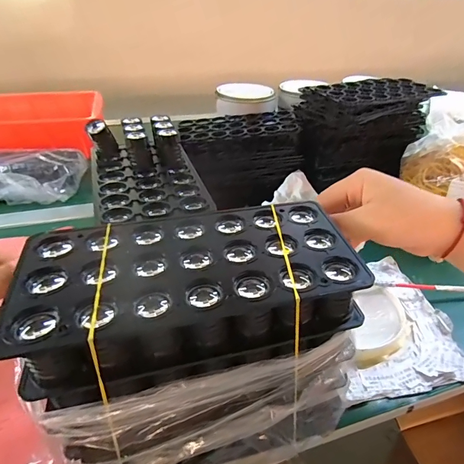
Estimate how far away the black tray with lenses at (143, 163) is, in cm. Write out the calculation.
Edge pixels: (93, 202), (214, 202)
Actual size ≈ 12.1 cm
Apparent size = 214 − 93 = 121 px
Focal length ≈ 360 px
Distance from the camera = focal length × actual size ÷ apparent size = 360 × 12.1 ÷ 121 = 36.0 cm
